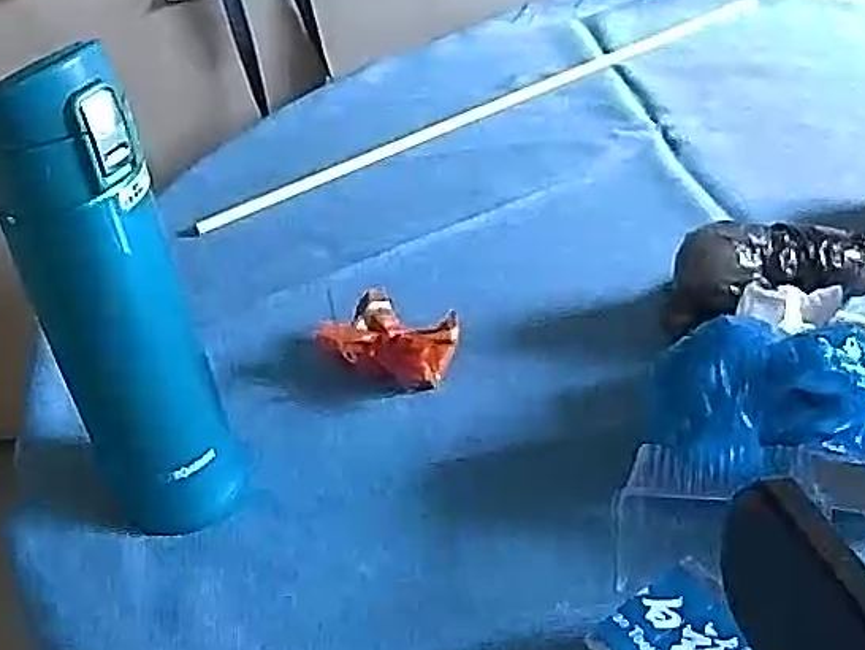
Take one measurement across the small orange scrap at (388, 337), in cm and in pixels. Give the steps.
Actual size: about 6.6 cm
Edges: (334, 320), (451, 357)
Size in pixels = sqrt((451 - 334)^2 + (357 - 320)^2) = 123 px
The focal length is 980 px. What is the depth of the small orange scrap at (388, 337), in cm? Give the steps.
Depth = focal length * actual size / size in pixels = 980 * 6.6 / 123 = 52.6 cm
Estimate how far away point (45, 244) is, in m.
0.364
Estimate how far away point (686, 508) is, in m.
0.380
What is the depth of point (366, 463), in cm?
45.1
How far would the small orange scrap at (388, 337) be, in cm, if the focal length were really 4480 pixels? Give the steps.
Depth = focal length * actual size / size in pixels = 4480 * 6.6 / 123 = 240.4 cm
